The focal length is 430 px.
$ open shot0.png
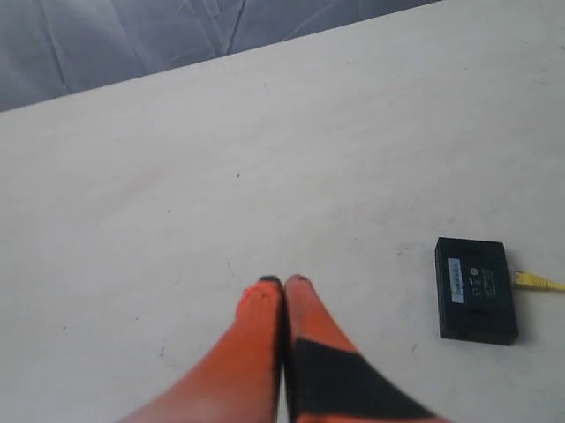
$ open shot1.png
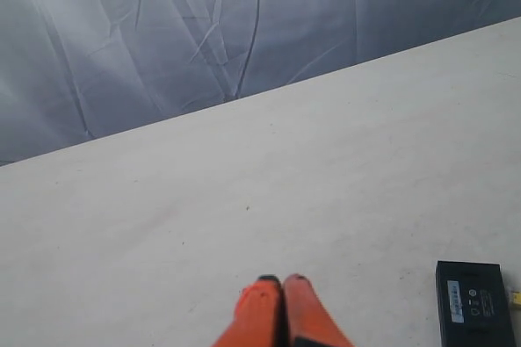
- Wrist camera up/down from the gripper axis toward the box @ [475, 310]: down
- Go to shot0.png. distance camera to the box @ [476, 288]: 352 mm
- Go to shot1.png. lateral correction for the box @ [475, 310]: right
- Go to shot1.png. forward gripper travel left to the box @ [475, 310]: 206 mm
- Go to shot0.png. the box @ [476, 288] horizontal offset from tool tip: right: 155 mm
